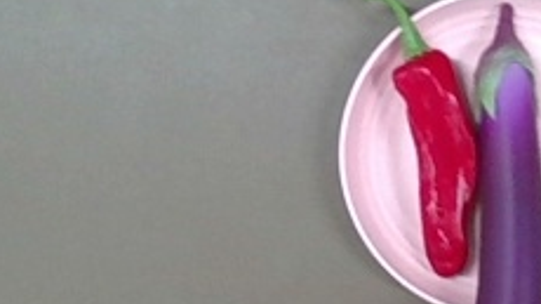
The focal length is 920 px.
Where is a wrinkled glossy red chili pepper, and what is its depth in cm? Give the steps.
Location: (426, 81)
Edges: (406, 9), (467, 261)
Size in the image = sqrt((467 - 406)^2 + (261 - 9)^2) = 259 px
Actual size ≈ 15.4 cm
Depth = focal length * actual size / size in the image = 920 * 15.4 / 259 = 54.7 cm
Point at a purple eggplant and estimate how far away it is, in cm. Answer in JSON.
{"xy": [511, 182], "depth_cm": 51.8}
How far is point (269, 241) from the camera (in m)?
0.59
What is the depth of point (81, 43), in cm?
58.6
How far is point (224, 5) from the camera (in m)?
0.58
